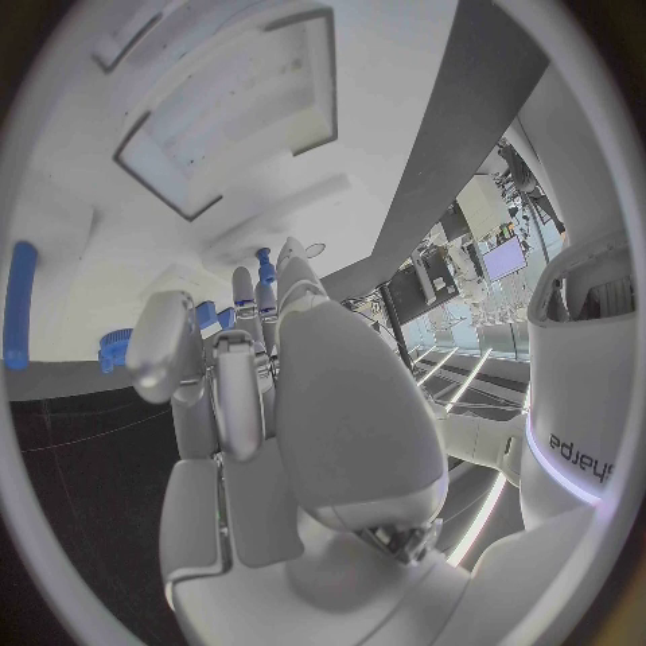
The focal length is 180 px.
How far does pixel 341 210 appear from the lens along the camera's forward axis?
0.130 m

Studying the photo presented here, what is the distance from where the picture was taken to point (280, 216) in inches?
4.21

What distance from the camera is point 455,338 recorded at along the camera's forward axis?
3465mm

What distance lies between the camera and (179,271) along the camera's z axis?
10.8 centimetres

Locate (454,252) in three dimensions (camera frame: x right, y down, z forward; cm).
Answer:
(262.8, -107.0, 276.7)

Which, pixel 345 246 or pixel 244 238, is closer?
pixel 244 238

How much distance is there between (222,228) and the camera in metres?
0.094

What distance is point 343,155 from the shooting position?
83 millimetres

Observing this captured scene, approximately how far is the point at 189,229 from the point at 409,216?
233mm

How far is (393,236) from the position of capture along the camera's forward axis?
0.787ft

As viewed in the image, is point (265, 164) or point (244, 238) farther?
point (244, 238)

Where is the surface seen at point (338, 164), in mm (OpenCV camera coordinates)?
(13, -71, 87)

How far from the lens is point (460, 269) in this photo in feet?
9.110

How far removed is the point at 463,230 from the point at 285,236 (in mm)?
2904

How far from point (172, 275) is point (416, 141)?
18.9 centimetres

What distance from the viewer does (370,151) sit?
85mm

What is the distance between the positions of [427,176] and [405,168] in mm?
40

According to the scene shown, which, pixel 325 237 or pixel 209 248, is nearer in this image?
pixel 209 248

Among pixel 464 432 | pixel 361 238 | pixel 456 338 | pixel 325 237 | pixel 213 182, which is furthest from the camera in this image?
pixel 456 338

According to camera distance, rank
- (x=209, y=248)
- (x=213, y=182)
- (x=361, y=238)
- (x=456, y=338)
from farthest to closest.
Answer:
(x=456, y=338) > (x=361, y=238) > (x=209, y=248) > (x=213, y=182)

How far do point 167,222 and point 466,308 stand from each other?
4374 mm

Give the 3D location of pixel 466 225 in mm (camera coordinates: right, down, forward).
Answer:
(2062, -1068, 1849)
